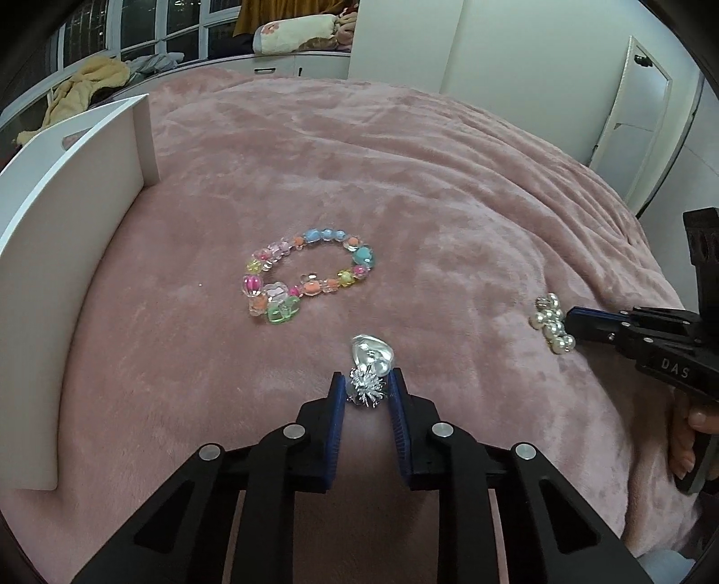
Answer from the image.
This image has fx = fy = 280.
Question: Guess how far point (253, 108) is from the lens. Report lengths in inches. Number only.
Answer: 12.3

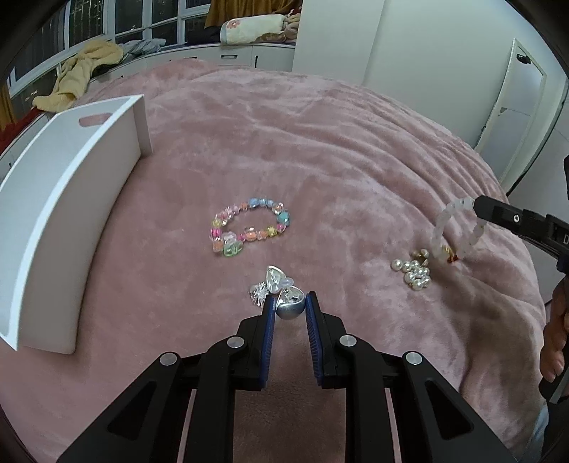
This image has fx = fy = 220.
Question: Guess how far point (425, 266) is from the lens. Report lengths in inches. Number only.
Answer: 7.9

